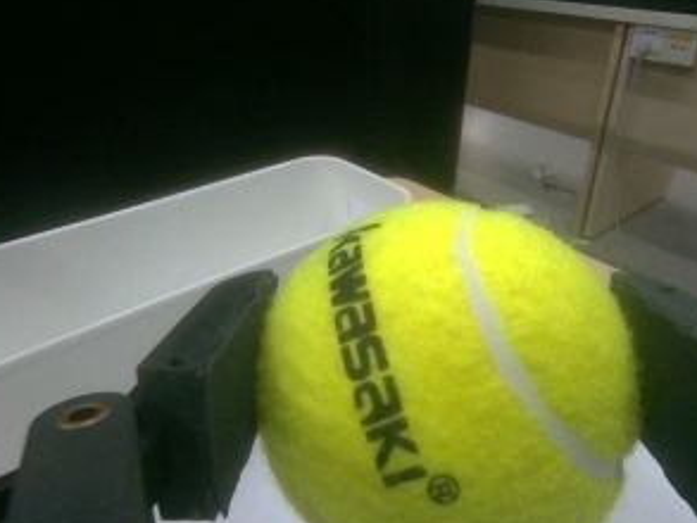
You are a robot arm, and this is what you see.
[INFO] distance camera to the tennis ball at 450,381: 2.7 in
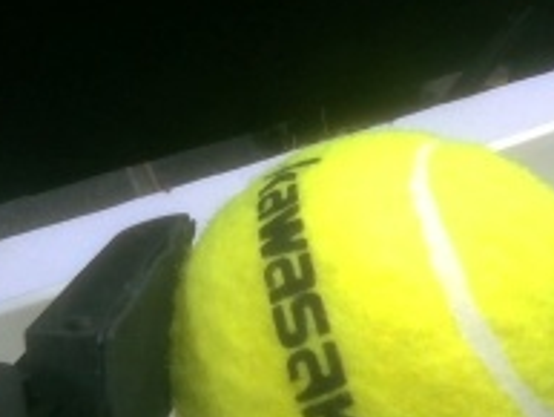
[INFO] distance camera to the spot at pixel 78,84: 34.9 in
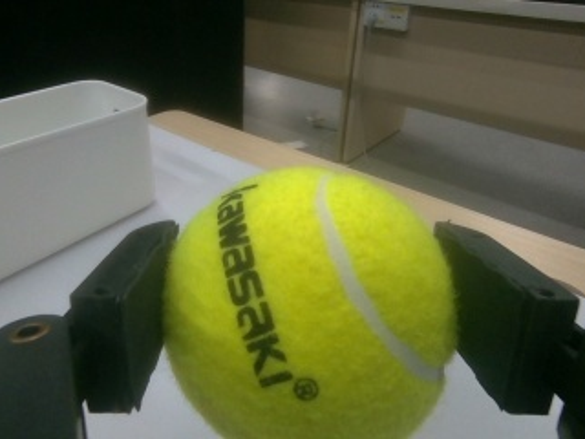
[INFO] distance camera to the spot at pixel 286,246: 2.8 in
